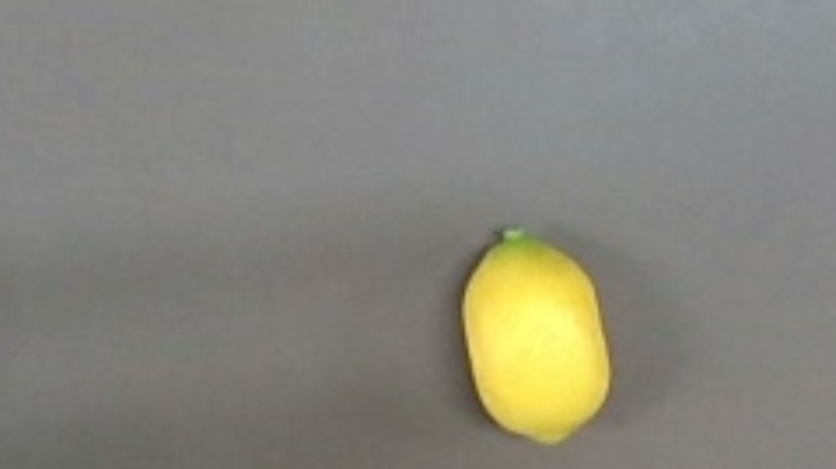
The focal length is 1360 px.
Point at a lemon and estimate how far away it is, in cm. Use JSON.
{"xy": [529, 302], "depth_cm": 55.4}
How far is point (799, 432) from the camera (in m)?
0.62
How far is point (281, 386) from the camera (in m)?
0.62
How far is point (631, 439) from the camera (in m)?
0.62
